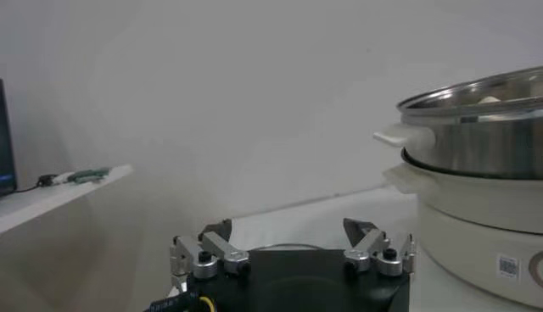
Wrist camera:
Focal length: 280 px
line length the point at [482, 88] to the point at [238, 102] (meters): 0.483
the steamer seen at [476, 160] distance from viewpoint (meters): 0.280
extra depth of the point at [378, 103] over the point at [482, 88] (meters): 0.197
measured depth of the point at [498, 73] (meters): 0.625
the point at [374, 96] camera range (meters): 0.656
the point at [30, 34] range from camera (meters): 0.682
Distance (the point at [374, 96], the steamer seen at [476, 160]) (meters): 0.406
